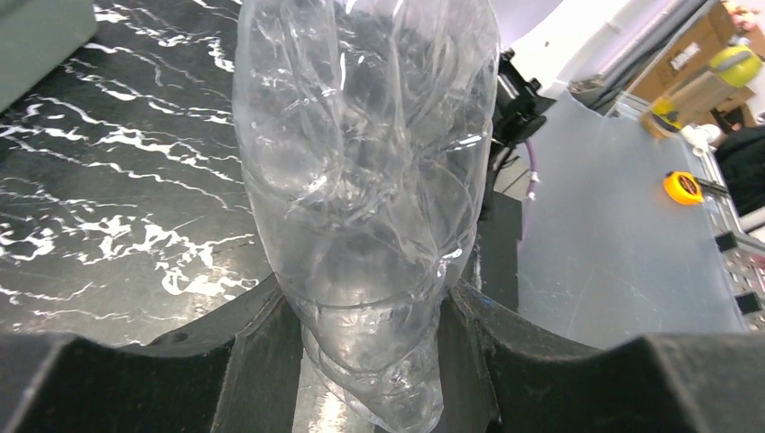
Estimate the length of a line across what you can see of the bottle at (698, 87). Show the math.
Real size ≈ 6.9 cm
Edges: (690, 76), (713, 108)
Size in the image = √((713 − 690)² + (108 − 76)²) = 39 px
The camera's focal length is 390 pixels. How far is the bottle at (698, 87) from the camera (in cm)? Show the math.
Distance from the camera = focal length × real size / size in the image = 390 × 6.9 / 39 = 69.0 cm
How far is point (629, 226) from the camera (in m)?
0.59
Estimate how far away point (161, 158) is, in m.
0.40
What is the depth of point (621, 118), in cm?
73.8
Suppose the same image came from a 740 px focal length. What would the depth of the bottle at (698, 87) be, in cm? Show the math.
Distance from the camera = focal length × real size / size in the image = 740 × 6.9 / 39 = 130.9 cm
